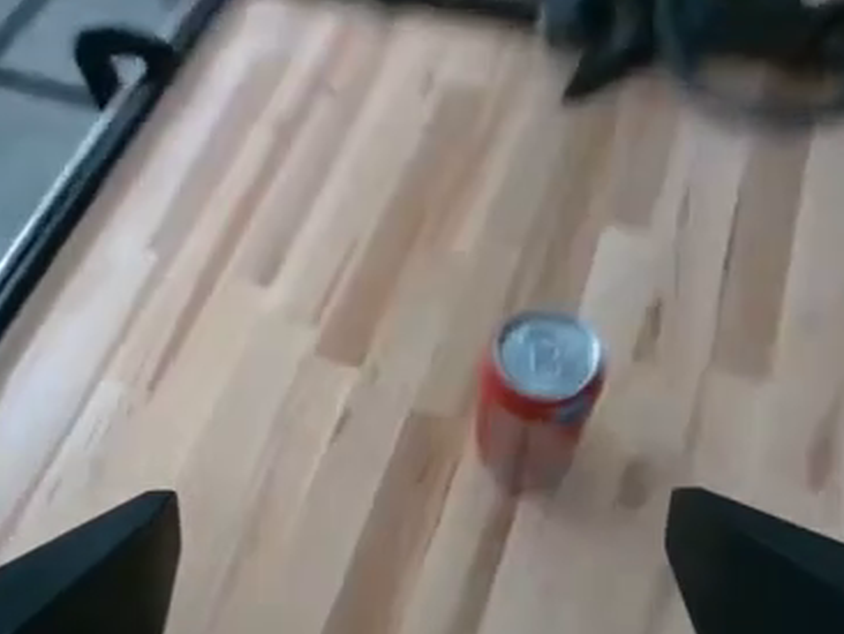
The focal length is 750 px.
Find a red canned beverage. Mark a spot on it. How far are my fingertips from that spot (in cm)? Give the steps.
Where the fingertips would meet: pixel (431, 526), depth ≈ 11.0 cm
Red canned beverage: pixel (545, 358), depth ≈ 38.2 cm
Forward = object depth - fingertip depth = 38.2 - 11.0 = 27.2 cm
Right of the fingertips ≈ 8.3 cm
Down from the fingertips ≈ -3.8 cm
Straight-line distance = √(forward² + right² + down²) = √(27.2² + 8.3² + (-3.8)²) = 28.7 cm
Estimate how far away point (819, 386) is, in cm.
49.1
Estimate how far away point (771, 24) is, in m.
0.605
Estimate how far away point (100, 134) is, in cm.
65.0
